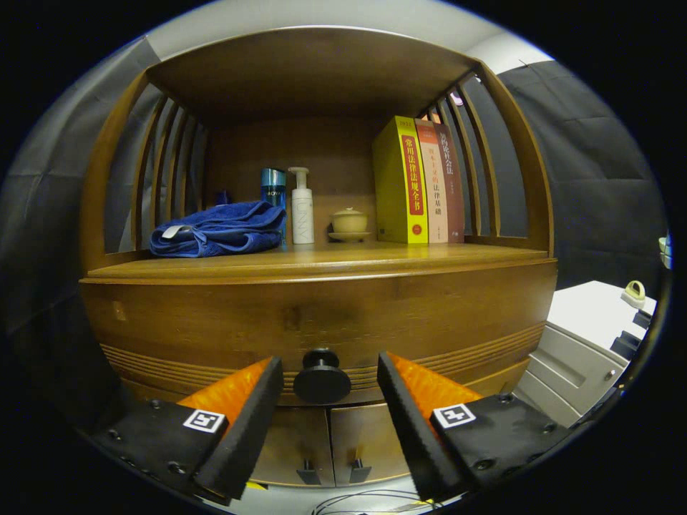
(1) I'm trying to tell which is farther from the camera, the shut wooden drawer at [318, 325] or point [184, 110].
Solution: Point [184, 110].
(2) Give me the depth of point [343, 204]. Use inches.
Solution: 22.2 inches.
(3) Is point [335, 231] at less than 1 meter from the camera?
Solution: Yes.
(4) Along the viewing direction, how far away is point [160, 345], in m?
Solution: 0.155 meters.
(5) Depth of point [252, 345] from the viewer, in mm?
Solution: 167 millimeters.
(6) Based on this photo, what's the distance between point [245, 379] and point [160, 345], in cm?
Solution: 13.7 centimeters.
